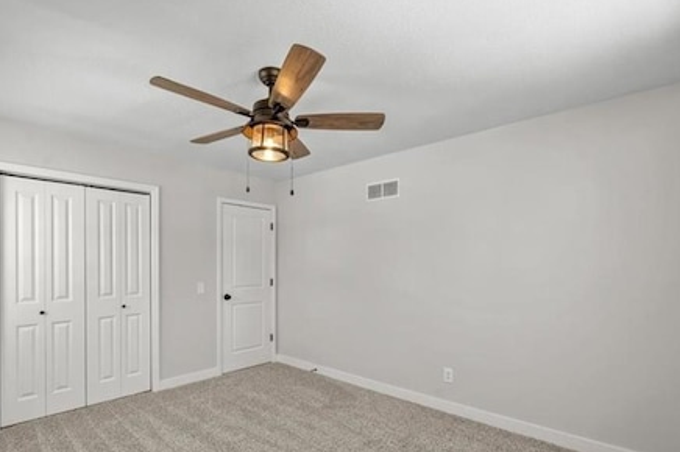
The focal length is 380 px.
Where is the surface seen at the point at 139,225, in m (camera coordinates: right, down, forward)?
(-2.06, 0.00, 3.66)

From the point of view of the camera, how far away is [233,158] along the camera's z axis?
4.05 meters

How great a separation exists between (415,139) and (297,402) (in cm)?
272

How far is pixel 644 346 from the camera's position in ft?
8.69

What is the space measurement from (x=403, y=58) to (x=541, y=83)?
100 centimetres

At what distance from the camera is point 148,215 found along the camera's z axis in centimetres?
373

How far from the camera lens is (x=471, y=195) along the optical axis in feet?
11.5

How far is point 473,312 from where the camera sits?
339 centimetres

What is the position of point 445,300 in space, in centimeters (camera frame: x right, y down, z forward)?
(94, 70, 356)

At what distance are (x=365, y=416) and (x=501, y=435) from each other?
1062 millimetres

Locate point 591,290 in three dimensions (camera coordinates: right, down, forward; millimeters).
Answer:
(1760, 481, 2870)

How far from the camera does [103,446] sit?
2.43 meters

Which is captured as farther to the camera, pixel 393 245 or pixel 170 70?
pixel 393 245

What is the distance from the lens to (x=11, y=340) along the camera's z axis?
108 inches

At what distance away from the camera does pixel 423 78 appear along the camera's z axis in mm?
2498

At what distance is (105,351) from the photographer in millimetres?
3293

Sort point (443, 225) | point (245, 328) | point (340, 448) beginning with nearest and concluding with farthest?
point (340, 448) < point (443, 225) < point (245, 328)

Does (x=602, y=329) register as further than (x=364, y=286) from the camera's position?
No

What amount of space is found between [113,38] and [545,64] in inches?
93.3

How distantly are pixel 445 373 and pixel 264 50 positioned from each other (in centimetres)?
302

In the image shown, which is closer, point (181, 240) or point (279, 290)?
point (181, 240)

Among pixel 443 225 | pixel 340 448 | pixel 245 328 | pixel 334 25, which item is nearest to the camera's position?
pixel 334 25

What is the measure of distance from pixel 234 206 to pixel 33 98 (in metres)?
2.36
